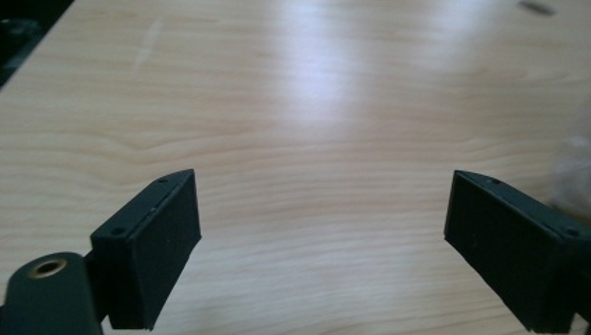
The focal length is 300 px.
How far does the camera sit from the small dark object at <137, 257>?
0.072 m
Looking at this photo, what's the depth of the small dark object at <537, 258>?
0.074 m
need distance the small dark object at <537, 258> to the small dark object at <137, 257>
0.098 m
